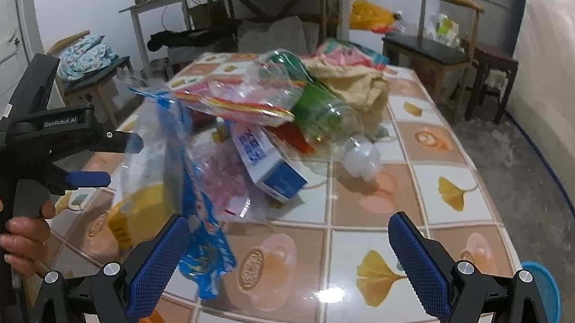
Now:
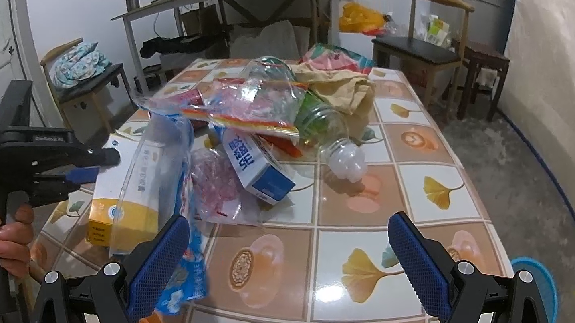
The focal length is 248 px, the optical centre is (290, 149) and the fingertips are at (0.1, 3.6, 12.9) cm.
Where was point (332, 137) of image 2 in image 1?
[346, 134]
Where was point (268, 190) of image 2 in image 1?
[279, 187]
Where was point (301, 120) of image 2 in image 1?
[314, 115]
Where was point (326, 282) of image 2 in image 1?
[340, 284]
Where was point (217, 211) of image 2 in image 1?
[225, 209]
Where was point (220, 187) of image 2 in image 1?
[228, 183]
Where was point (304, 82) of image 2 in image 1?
[317, 77]
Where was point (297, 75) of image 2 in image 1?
[311, 69]
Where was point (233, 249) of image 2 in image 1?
[242, 248]
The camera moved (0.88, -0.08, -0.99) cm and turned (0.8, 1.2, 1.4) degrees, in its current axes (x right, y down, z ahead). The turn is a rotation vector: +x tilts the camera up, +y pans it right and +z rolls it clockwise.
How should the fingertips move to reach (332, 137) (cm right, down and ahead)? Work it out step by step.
Same point in image 1: (346, 134)
Lens distortion: small
Corrected for the turn = (346, 134) rotated by (-0.8, -1.2, -1.4) degrees = (340, 136)
Disparity in x = 340 - 332 = 8 px, too small to triangulate
Depth by eye ≈ 28.0 cm
Right of the camera = (x - centre x) · depth / focal length = (332 - 290) · 28.0 / 248 = 4.7 cm
Down from the camera = (y - centre y) · depth / focal length = (137 - 149) · 28.0 / 248 = -1.4 cm
From the fingertips = (right, down, depth) - fingertips = (4.7, -1.4, 28.0) - (0.1, 3.6, 12.9) = (4.6, -5.0, 15.1) cm
Between the fingers? no
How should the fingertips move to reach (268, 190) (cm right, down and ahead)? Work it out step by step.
Same point in image 1: (279, 187)
Lens distortion: small
Corrected for the turn = (279, 187) rotated by (-0.8, -1.2, -1.4) degrees = (275, 191)
Disparity in x = 275 - 268 = 7 px, too small to triangulate
Depth by eye ≈ 23.8 cm
Right of the camera = (x - centre x) · depth / focal length = (268 - 290) · 23.8 / 248 = -2.1 cm
Down from the camera = (y - centre y) · depth / focal length = (190 - 149) · 23.8 / 248 = 3.9 cm
From the fingertips = (right, down, depth) - fingertips = (-2.1, 3.9, 23.8) - (0.1, 3.6, 12.9) = (-2.2, 0.3, 10.9) cm
Between the fingers? no
